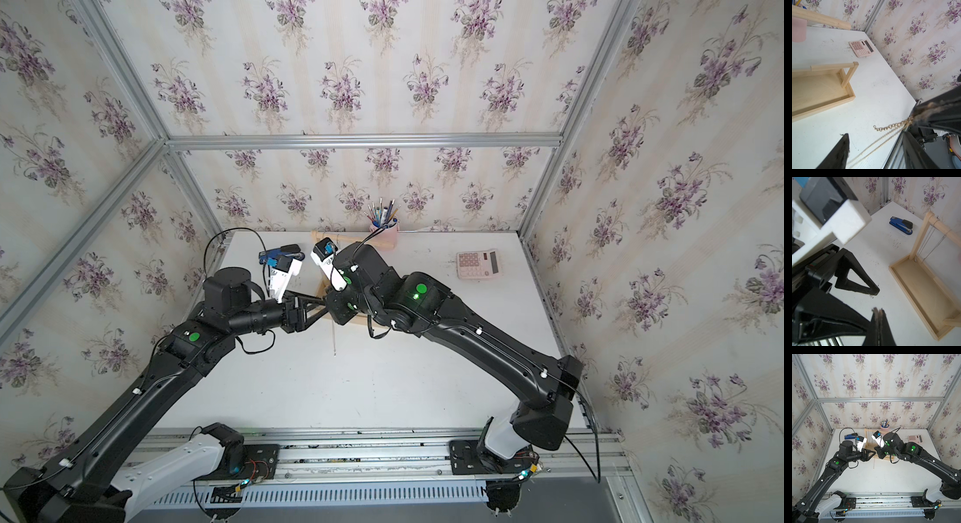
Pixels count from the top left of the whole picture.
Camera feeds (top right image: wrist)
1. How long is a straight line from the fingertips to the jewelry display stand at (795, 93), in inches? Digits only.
13.9
